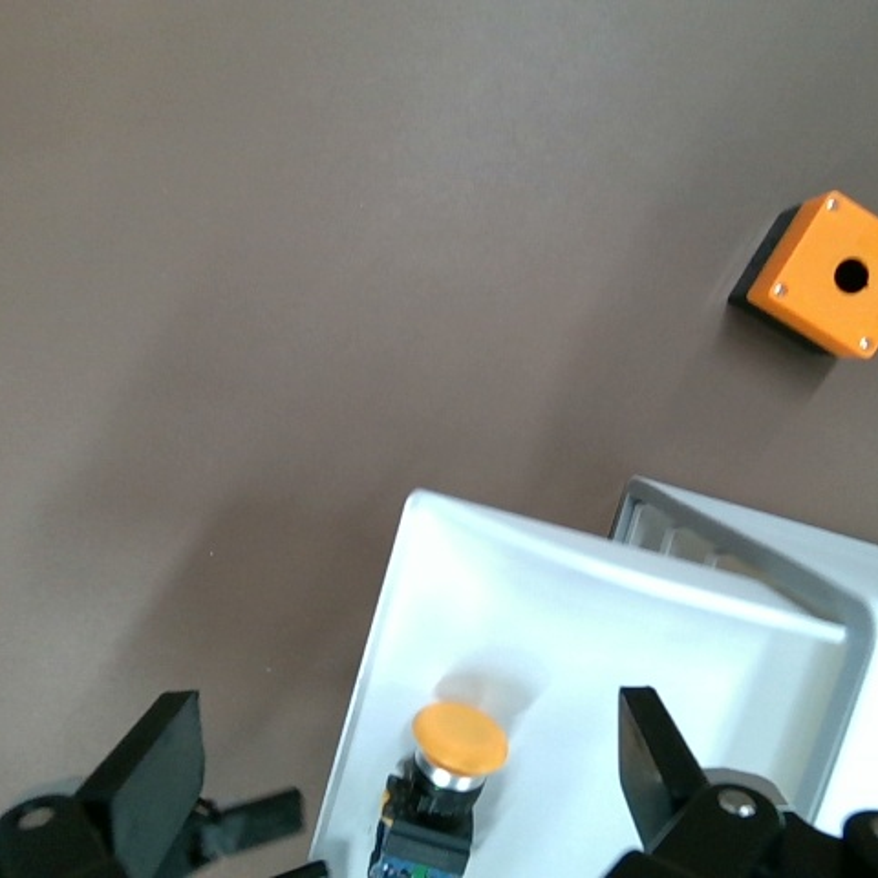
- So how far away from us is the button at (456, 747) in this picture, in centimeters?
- Around 26.2 centimeters.
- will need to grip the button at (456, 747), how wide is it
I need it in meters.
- About 0.038 meters across.
